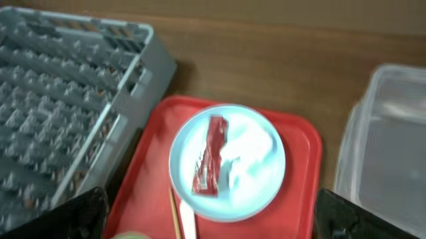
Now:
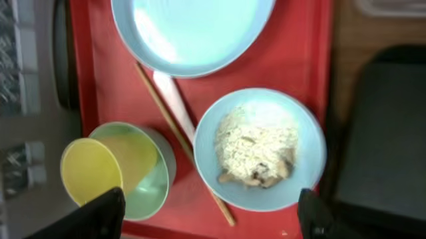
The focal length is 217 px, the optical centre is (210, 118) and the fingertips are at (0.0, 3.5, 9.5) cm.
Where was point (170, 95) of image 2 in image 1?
[187, 225]
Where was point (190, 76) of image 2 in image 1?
[208, 217]
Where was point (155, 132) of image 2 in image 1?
out of view
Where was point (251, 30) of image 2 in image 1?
[260, 201]
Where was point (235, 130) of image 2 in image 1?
out of view
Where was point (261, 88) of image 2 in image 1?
out of view
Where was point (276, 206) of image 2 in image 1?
out of view
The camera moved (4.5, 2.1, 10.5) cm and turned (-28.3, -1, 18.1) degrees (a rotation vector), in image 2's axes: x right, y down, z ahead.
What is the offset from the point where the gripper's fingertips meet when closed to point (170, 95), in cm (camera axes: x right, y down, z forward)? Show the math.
In image 1: (187, 225)
Lens distortion: small
With the camera's turn undone = (187, 225) rotated by (28.3, 1, -18.1) degrees = (208, 113)
Parallax in x = 208 - 170 = 38 px
Pixels from centre = 208 - 210 = -2 px
Depth = (focal length * move right - pixels from centre * move ahead) / parallax = (217 * 4.5 - (-2) * 10.5) / 38 = (976.5 - (-21)) / 38 = 997.5 / 38 = 26.2 cm
Right of the camera: about -5.0 cm
Down from the camera: about -2.8 cm
From the fingertips = (right, down, depth) - fingertips = (-5.0, -2.8, 26.2) - (0.0, 3.5, 9.5) = (-5.0, -6.3, 16.7) cm
Between the fingers? no
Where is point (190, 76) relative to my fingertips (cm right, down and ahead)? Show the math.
In image 1: (208, 217)
Lens distortion: small
With the camera's turn undone = (208, 217) rotated by (28.3, 1, -18.1) degrees = (224, 101)
Parallax in x = 224 - 190 = 34 px
Pixels from centre = 224 - 210 = 14 px
Depth = (focal length * move right - pixels from centre * move ahead) / parallax = (217 * 4.5 - 14 * 10.5) / 34 = (976.5 - 147) / 34 = 829.5 / 34 = 24.4 cm
Right of the camera: about -2.4 cm
Down from the camera: about -4.8 cm
From the fingertips = (right, down, depth) - fingertips = (-2.4, -4.8, 24.4) - (0.0, 3.5, 9.5) = (-2.4, -8.3, 14.9) cm
Between the fingers? no
